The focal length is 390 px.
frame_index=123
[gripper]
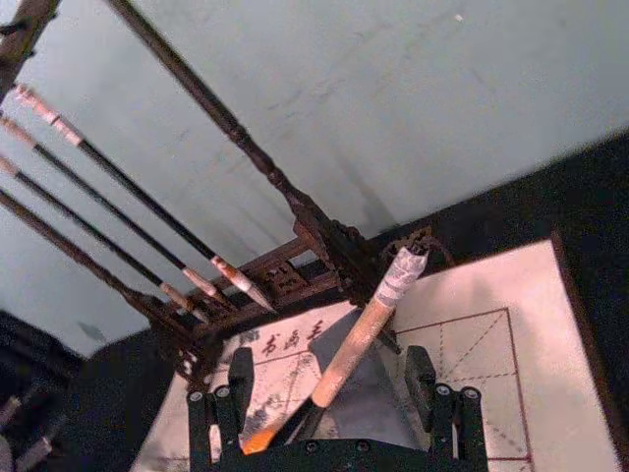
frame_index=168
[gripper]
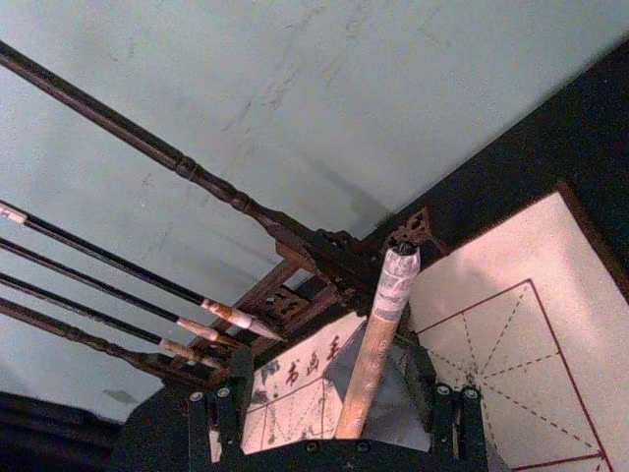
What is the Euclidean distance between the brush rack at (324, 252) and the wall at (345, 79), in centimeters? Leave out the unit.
14.3
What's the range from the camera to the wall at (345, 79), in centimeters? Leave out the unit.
31.1
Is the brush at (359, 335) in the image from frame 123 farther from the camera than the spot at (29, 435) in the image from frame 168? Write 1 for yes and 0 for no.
0
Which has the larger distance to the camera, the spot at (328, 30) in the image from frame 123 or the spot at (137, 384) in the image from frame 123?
spot at (137, 384) in the image from frame 123
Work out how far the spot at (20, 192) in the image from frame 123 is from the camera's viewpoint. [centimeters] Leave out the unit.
55.8
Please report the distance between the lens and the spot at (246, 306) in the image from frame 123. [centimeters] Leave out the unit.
40.6
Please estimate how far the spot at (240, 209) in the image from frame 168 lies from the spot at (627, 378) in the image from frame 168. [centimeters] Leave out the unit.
22.7
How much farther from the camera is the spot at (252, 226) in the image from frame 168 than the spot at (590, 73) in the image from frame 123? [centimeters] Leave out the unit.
14.2
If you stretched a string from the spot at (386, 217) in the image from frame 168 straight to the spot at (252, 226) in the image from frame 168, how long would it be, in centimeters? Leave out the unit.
15.0
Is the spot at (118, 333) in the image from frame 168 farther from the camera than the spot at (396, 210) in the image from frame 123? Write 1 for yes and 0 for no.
1
